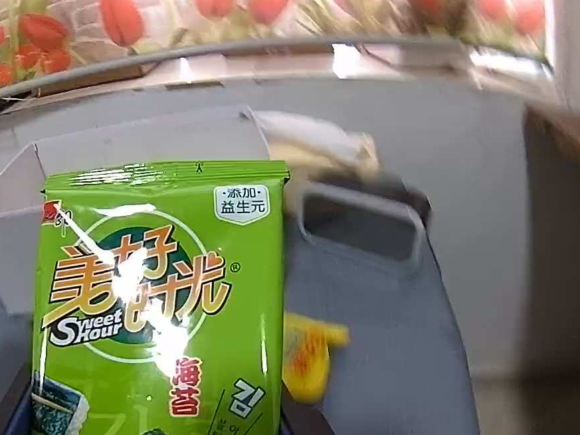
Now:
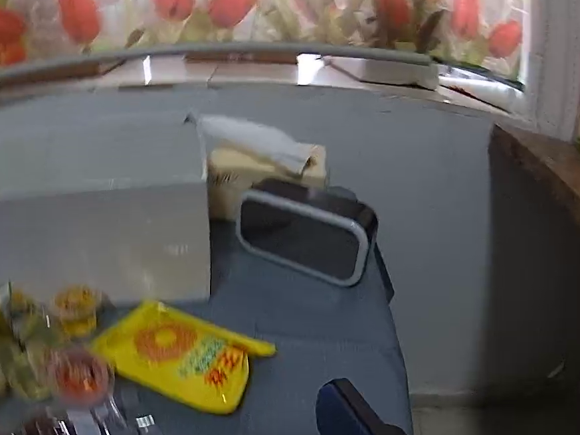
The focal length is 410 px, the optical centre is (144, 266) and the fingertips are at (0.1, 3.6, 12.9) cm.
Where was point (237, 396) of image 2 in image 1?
[321, 383]
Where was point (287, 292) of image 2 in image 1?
[352, 279]
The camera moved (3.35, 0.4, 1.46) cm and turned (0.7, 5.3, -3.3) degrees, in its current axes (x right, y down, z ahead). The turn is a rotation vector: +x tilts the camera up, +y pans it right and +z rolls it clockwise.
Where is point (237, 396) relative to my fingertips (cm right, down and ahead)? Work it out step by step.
Same point in image 1: (321, 383)
Lens distortion: too large to triangulate
Depth by eye ≈ 25.4 cm
Right of the camera ≈ 6.1 cm
Down from the camera ≈ 8.6 cm
Offset = (right, down, depth) - fingertips = (6.1, 8.6, 25.4) - (0.1, 3.6, 12.9) = (6.0, 5.0, 12.5) cm
If I closed now, would that point be between the fingertips? no
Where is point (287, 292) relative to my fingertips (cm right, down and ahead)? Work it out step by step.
Same point in image 1: (352, 279)
Lens distortion: too large to triangulate
Depth by eye ≈ 36.0 cm
Right of the camera ≈ 13.1 cm
Down from the camera ≈ 2.4 cm
Offset = (right, down, depth) - fingertips = (13.1, 2.4, 36.0) - (0.1, 3.6, 12.9) = (13.0, -1.2, 23.1) cm
If I closed now, would that point be between the fingertips? no
